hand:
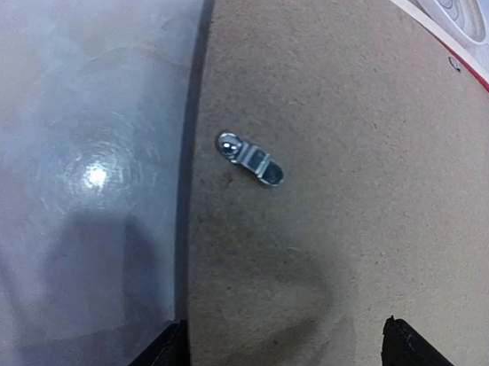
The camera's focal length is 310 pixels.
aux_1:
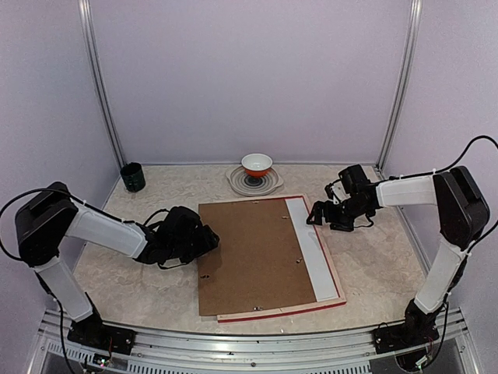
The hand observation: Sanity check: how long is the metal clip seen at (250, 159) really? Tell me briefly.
Taking its longest dimension, the metal clip seen at (250, 159) measures about 2.7 centimeters.
